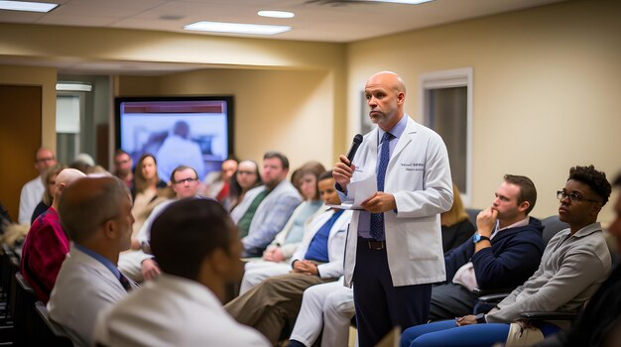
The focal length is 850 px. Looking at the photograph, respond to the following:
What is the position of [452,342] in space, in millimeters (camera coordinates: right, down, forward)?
(647, 769, 3861)

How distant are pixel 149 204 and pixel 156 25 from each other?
1.61 meters

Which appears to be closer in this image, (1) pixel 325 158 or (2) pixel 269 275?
(2) pixel 269 275

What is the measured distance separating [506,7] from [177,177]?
285 cm

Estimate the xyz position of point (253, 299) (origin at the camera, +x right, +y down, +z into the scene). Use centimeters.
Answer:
(-37, 82, 551)

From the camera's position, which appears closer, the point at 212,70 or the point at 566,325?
the point at 566,325

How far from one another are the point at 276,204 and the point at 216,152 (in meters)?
3.65

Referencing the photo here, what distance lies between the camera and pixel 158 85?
42.1ft

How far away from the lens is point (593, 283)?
12.6 ft

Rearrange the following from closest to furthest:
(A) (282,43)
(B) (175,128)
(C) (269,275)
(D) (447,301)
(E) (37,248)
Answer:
(E) (37,248), (D) (447,301), (C) (269,275), (A) (282,43), (B) (175,128)

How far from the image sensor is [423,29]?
7.50 metres

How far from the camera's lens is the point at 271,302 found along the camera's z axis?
5500 millimetres

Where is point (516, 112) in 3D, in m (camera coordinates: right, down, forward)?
(1.57, -0.47, 6.49)

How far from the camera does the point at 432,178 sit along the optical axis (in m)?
4.05

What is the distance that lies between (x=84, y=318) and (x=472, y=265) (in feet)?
8.64

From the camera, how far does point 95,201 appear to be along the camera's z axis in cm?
277

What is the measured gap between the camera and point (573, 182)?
3988mm

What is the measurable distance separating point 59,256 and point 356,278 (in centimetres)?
142

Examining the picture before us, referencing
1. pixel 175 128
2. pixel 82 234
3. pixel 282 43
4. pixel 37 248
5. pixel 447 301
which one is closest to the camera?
pixel 82 234

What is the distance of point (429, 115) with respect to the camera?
7.59 m

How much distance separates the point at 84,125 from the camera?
1314cm

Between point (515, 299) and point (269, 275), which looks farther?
point (269, 275)

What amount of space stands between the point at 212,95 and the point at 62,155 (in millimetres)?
3719
